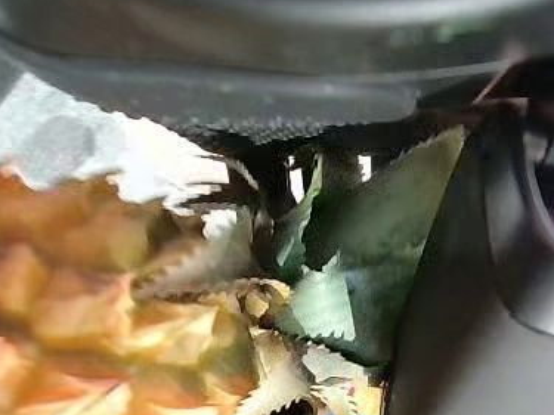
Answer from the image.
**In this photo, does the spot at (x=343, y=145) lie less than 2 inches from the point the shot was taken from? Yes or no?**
No.

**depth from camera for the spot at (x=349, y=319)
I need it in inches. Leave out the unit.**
3.2

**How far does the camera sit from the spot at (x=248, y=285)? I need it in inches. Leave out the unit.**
3.5

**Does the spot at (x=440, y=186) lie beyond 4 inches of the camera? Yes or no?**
No.

